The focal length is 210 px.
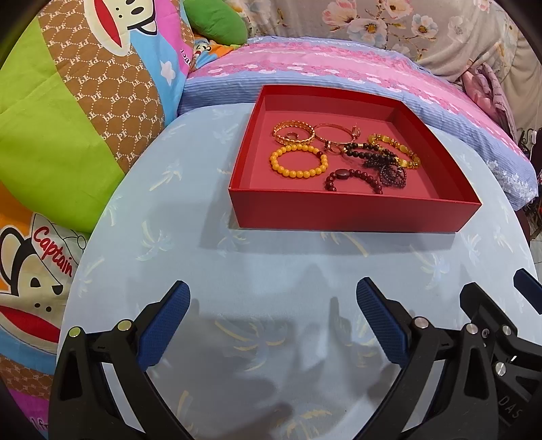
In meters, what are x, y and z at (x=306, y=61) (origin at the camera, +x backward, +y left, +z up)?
(-0.442, -0.097, 0.430)

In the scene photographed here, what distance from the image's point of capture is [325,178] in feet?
0.703

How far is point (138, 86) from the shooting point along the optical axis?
9.16 inches

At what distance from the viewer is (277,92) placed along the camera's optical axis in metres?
0.288

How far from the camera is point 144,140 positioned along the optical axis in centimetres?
27.5

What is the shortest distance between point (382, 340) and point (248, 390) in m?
0.098

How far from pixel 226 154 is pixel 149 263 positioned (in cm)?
15.8

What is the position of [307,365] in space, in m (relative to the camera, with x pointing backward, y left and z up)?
(-0.116, -0.025, -0.099)

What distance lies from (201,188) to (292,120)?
164 mm

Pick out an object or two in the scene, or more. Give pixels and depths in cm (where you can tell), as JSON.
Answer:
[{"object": "shallow red box", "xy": [352, 212], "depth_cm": 15.1}, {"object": "orange bead bracelet", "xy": [298, 161]}, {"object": "cartoon monkey blanket", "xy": [85, 102]}, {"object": "dark red bead bracelet", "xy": [352, 179]}, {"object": "yellow stone bracelet", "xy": [396, 149]}]

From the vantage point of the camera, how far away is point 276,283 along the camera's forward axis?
15.3cm

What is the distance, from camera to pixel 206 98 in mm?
386

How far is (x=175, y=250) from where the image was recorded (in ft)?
0.563

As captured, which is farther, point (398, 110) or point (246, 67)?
point (246, 67)

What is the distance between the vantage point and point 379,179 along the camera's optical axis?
0.206 metres

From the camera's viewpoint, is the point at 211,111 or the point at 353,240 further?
the point at 211,111

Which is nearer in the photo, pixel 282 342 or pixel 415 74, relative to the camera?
pixel 282 342

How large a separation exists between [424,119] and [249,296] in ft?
1.621
